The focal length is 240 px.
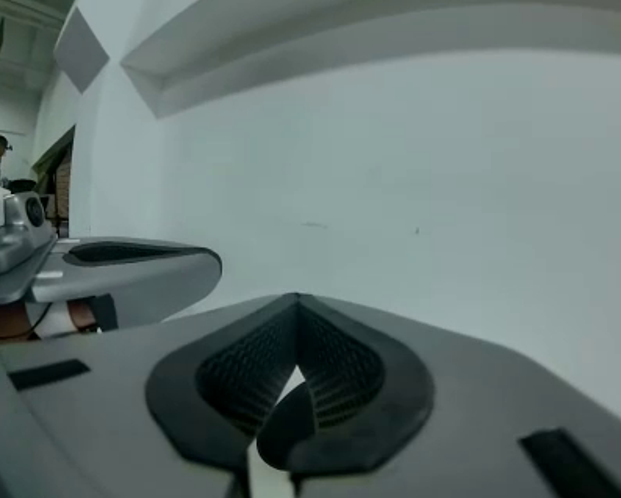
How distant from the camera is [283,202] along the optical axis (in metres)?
0.44

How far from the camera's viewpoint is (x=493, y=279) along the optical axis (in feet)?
1.03

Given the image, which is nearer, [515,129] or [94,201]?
[515,129]

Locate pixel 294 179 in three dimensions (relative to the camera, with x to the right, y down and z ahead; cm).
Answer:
(-2.9, -12.8, 42.4)

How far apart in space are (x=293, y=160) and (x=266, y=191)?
0.09 m

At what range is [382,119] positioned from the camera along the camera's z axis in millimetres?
332

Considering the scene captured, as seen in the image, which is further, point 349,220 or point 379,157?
point 349,220

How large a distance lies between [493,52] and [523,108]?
3.99 inches

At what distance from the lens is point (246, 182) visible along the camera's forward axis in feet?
1.56

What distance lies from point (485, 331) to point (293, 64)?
586 mm

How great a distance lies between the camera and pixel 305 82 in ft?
1.22

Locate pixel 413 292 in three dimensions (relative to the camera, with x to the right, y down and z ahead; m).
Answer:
(0.162, 0.073, 0.371)

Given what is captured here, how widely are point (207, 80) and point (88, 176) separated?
438mm

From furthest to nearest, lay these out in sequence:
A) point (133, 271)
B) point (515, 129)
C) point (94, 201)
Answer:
point (94, 201) → point (515, 129) → point (133, 271)

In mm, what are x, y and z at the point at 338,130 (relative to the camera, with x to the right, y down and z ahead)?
(50, -199, 367)

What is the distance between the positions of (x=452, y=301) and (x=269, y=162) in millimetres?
407

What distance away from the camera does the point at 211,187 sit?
52.7cm

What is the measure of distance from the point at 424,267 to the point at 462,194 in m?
0.12

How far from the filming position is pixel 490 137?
269 mm

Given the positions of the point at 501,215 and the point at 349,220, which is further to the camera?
the point at 349,220

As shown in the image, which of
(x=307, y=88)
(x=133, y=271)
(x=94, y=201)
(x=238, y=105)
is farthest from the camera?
(x=94, y=201)

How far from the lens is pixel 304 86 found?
0.38 m

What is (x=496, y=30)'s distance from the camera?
0.687ft
